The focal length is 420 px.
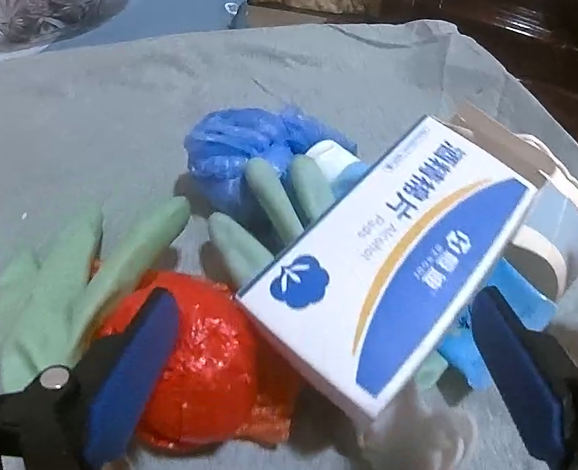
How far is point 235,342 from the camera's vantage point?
0.411 feet

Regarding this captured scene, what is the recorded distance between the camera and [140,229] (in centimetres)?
16.2

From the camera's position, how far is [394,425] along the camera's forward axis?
0.129 m

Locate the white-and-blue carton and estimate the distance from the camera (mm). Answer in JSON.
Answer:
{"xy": [392, 277], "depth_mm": 124}

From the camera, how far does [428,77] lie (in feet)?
1.121

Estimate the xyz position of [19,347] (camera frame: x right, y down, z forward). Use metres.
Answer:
(-0.102, 0.045, 0.132)

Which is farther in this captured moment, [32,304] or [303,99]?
[303,99]

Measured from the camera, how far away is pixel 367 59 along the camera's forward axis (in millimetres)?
355

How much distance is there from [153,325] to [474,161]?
12.1cm

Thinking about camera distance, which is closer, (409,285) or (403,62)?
(409,285)

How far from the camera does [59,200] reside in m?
0.233

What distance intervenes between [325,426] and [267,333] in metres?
0.060

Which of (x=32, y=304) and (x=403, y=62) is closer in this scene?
(x=32, y=304)

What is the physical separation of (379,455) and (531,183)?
0.385 feet

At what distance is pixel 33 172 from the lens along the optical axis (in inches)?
9.79

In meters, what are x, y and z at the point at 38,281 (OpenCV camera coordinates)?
(-0.108, 0.023, 0.157)

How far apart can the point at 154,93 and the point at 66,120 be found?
0.248 feet

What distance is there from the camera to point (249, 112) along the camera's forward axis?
230 mm
